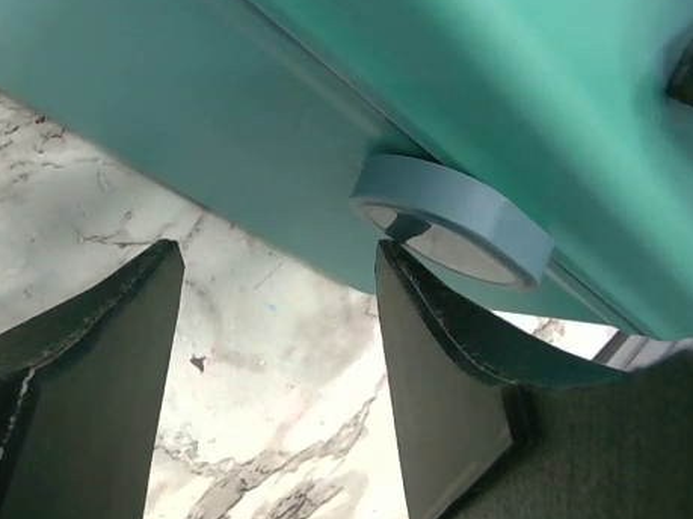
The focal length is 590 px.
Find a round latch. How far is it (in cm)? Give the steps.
Location: (443, 213)
Opposite edges: (361, 174), (546, 266)
Span in the image = √((546 - 361)² + (266 - 174)²) = 207 px
Physical span ≈ 4.4 cm
Depth = focal length × physical span / span in the image = 590 × 4.4 / 207 = 12.5 cm
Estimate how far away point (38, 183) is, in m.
0.188
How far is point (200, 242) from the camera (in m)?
0.224
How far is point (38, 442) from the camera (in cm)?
7.0
